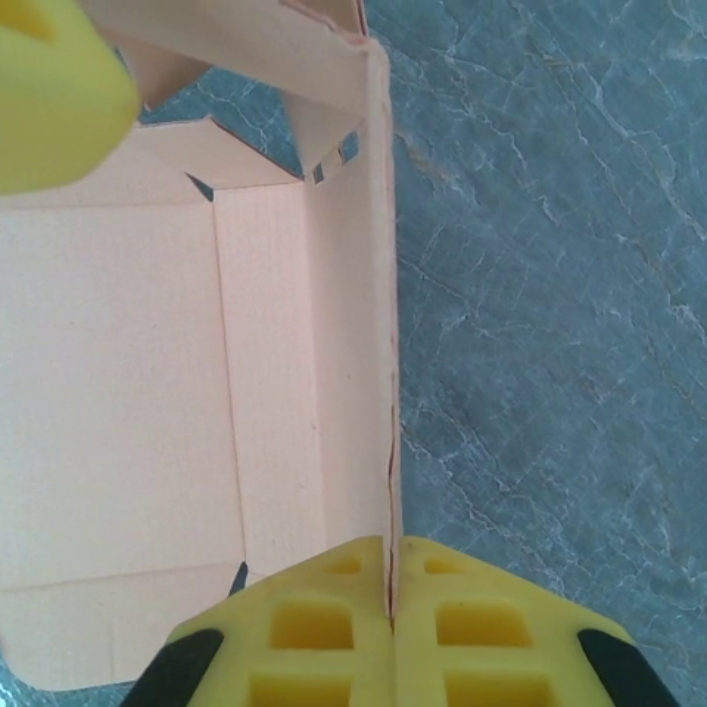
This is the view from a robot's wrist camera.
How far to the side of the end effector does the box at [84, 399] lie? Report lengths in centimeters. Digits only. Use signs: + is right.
-11.0
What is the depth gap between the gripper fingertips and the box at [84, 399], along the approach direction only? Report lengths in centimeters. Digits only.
10.3
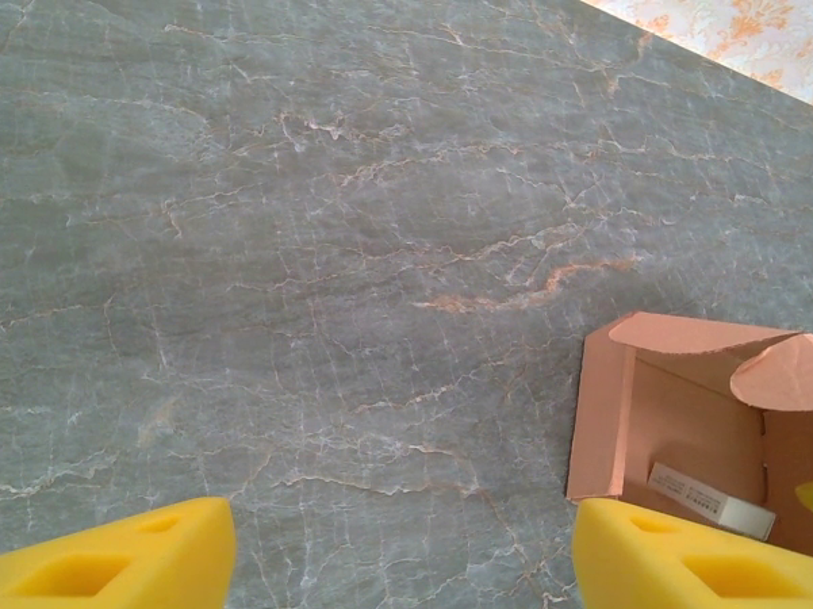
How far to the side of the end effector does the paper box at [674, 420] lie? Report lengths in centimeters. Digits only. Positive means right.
17.1
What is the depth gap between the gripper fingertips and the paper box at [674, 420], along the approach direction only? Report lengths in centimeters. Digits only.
20.9
